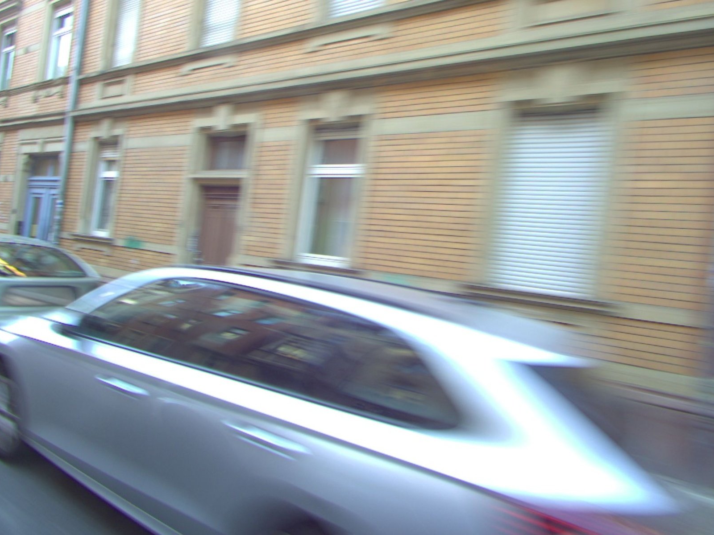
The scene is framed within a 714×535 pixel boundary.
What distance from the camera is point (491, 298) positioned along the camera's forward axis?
514 cm

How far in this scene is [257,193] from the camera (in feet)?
23.6

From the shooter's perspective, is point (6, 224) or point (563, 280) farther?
point (6, 224)

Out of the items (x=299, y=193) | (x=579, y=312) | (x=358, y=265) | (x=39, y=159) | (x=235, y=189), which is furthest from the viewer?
(x=39, y=159)

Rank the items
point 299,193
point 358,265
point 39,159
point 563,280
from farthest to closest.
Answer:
point 39,159 → point 299,193 → point 358,265 → point 563,280

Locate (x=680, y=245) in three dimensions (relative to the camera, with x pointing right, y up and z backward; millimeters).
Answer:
(3126, 201, -4318)

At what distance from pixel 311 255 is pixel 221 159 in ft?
9.00

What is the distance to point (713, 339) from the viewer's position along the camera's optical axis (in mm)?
4143

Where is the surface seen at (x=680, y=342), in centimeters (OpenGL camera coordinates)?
(311, -70, -427)

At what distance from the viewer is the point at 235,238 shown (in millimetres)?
7752

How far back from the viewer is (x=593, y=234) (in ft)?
16.0

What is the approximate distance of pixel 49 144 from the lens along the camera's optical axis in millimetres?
10862

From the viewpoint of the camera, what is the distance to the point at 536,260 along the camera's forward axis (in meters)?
5.15

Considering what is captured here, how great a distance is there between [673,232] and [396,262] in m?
2.97

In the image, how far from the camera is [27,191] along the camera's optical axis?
460 inches

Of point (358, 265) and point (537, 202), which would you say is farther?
point (358, 265)

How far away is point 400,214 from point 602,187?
2.32 meters

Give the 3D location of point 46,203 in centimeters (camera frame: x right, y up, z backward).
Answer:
(-795, 158, -1119)

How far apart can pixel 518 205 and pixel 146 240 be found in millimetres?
6901

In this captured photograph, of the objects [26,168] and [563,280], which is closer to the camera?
[563,280]

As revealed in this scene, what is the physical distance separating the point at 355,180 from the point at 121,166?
5480 millimetres

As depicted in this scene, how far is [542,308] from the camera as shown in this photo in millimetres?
4866

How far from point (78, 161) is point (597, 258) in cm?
1068
